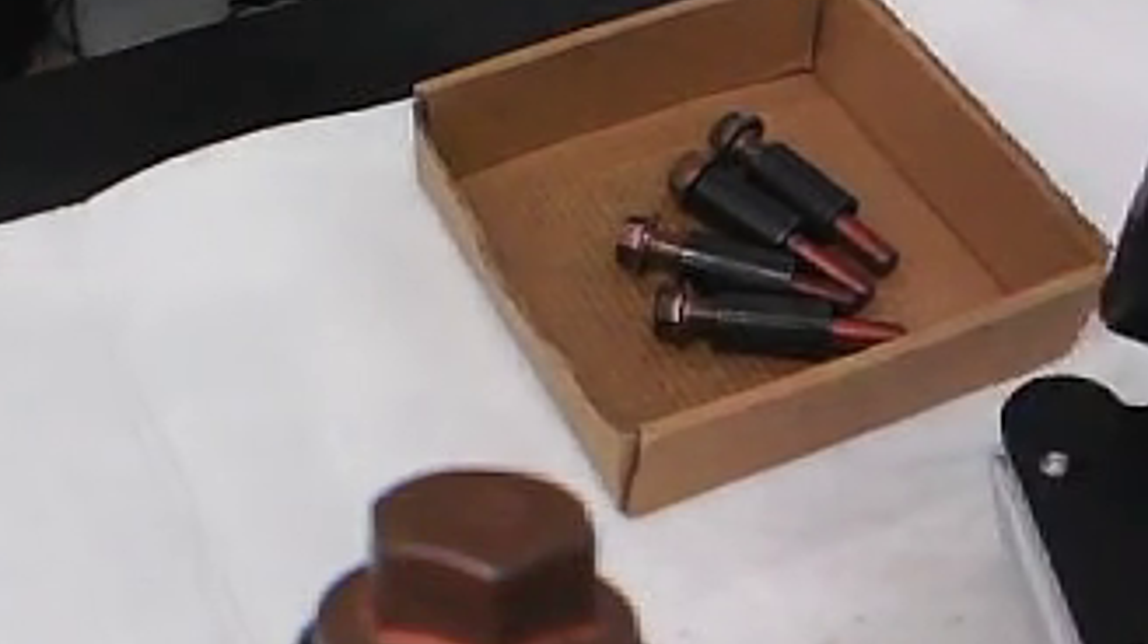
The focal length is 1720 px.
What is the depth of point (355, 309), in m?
0.54
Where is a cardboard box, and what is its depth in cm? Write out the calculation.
Location: (554, 141)
Edge pixels: (503, 310), (1000, 129)
Apparent size = sqrt((1000 - 503)**2 + (310 - 129)**2) = 529 px
Real size ~ 16.5 cm
Depth = focal length * real size / apparent size = 1720 * 16.5 / 529 = 53.6 cm
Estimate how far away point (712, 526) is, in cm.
48.1
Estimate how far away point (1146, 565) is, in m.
0.31
